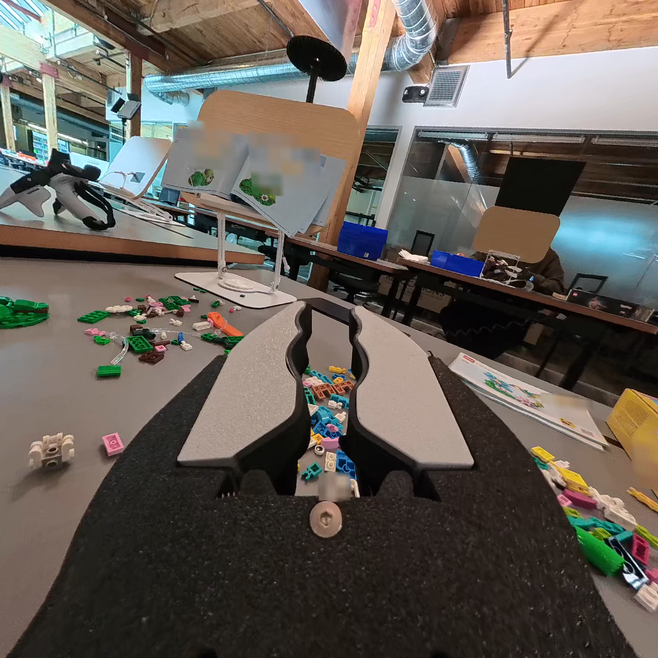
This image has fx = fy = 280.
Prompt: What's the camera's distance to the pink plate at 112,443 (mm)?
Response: approx. 176 mm

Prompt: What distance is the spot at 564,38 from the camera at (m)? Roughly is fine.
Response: approx. 2.69 m

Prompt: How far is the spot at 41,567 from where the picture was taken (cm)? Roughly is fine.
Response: approx. 12 cm

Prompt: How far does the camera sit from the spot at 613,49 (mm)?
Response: approx. 2563 mm

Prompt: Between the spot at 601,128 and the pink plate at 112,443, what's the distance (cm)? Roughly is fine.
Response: approx. 427 cm

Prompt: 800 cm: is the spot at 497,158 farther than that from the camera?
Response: no

